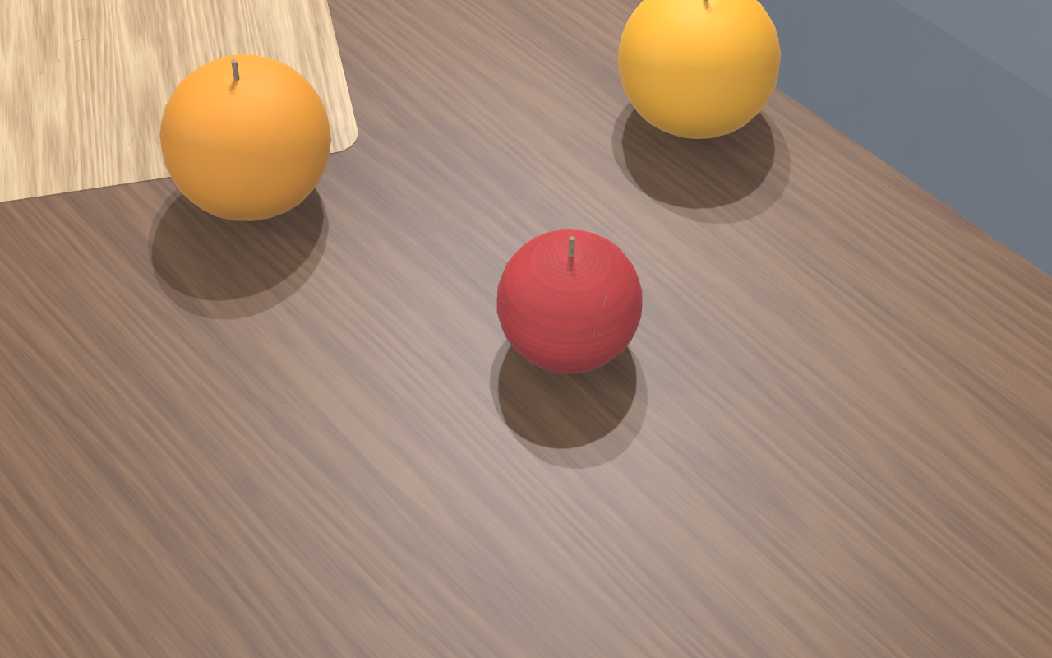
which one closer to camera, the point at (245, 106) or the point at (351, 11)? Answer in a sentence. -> Pretty sure it's the point at (245, 106).
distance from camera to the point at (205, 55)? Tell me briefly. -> 86.4 centimetres.
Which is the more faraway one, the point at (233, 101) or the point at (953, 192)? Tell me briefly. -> Looks like the point at (953, 192).
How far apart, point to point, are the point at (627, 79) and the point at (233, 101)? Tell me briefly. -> Roughly 18.7 centimetres in a straight line.
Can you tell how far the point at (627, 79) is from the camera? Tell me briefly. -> Close to 80.0 centimetres.
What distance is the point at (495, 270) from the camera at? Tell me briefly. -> 76.9 centimetres.
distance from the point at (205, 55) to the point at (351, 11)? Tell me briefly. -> Estimated: 8.1 centimetres.
